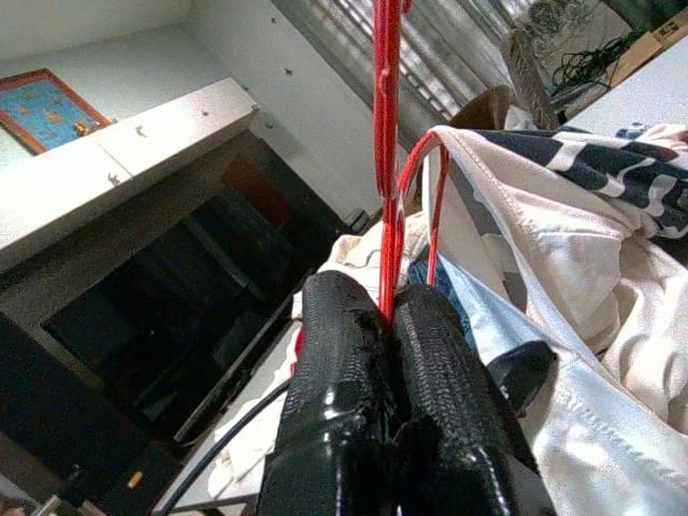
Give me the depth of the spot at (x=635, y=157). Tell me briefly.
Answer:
Looks like 30.6 centimeters.
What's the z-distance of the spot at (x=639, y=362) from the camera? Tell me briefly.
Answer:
The depth is 26.1 centimeters.
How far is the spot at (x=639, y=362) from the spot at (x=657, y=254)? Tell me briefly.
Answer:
9.1 centimeters or so.
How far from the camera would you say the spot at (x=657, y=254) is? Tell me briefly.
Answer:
About 30.6 centimeters from the camera.
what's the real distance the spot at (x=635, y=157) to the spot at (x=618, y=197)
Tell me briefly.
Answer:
It's about 3.1 centimeters.
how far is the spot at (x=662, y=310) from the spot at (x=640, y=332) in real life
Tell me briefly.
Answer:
Straight line: 2.2 centimeters.
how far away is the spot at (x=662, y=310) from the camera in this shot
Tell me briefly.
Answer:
About 27.8 centimeters.
